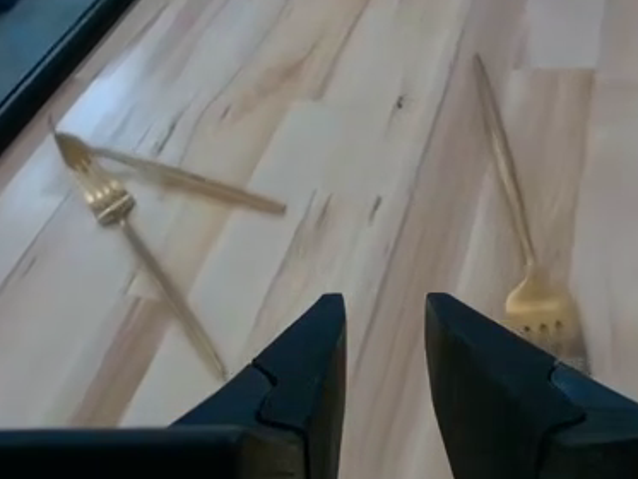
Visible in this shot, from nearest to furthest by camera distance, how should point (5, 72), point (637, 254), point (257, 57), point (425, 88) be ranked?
point (637, 254)
point (425, 88)
point (257, 57)
point (5, 72)

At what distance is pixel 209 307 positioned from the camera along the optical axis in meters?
0.278

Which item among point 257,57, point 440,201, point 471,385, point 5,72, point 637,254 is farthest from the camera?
point 5,72

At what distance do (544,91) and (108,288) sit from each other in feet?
0.854

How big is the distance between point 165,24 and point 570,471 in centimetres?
48.9

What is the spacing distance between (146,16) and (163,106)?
147mm

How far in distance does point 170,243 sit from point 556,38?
9.90 inches

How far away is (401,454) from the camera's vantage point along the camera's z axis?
0.209m

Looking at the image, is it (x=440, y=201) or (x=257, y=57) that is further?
(x=257, y=57)

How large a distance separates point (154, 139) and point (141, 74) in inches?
3.48

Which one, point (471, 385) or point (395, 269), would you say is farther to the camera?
point (395, 269)

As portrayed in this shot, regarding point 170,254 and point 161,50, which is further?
point 161,50

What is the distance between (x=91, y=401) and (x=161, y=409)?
4.0 cm

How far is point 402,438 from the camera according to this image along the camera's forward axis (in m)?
0.212

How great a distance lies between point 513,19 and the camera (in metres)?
0.334

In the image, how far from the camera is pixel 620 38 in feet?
0.977

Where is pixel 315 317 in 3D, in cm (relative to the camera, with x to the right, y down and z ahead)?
(-0.1, 1.3, 9.4)

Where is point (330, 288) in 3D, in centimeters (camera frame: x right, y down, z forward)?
(0.6, 2.3, 26.2)

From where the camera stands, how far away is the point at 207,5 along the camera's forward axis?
467 millimetres

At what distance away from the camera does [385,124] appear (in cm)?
31.5

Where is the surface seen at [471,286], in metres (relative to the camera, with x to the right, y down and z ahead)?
(0.066, 0.020, 0.239)

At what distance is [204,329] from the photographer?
0.891 feet

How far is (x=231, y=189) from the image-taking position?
32.2 cm
